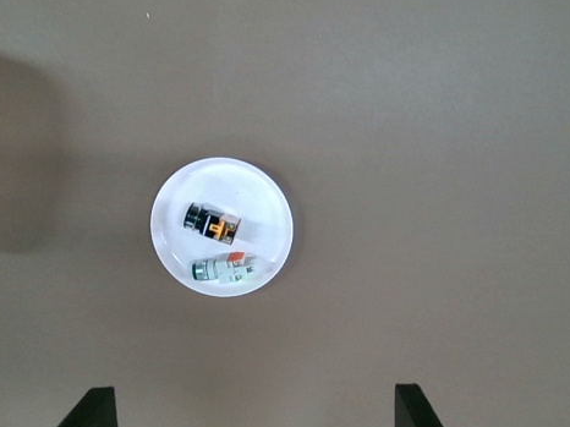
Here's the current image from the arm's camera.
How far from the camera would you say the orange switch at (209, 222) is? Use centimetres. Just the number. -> 59.1
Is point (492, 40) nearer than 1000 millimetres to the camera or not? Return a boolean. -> True
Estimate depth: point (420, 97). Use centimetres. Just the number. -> 58.0
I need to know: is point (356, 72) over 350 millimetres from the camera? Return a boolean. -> True
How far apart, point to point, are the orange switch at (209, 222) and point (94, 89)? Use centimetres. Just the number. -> 22.3
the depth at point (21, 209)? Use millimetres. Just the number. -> 638
